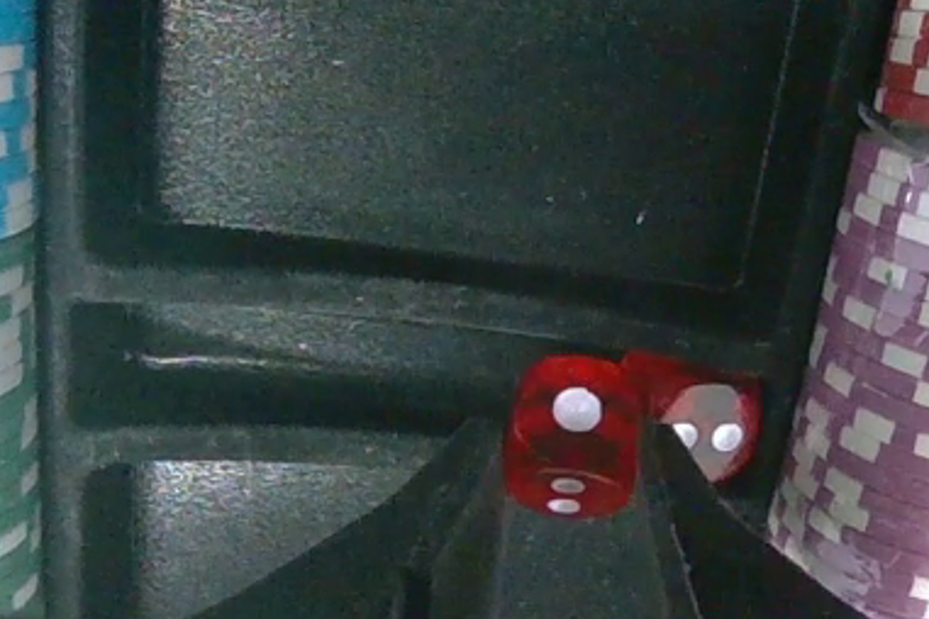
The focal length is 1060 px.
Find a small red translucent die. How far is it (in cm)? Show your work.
Pixel: (576, 420)
Edges: (564, 514), (581, 357)
Span in the image = sqrt((581 - 564)**2 + (514 - 357)**2) = 158 px
True span ~ 2.2 cm
Depth = focal length * true span / span in the image = 1060 * 2.2 / 158 = 14.8 cm
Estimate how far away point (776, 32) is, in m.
0.156
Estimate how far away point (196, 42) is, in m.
0.147
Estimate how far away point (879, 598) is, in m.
0.144
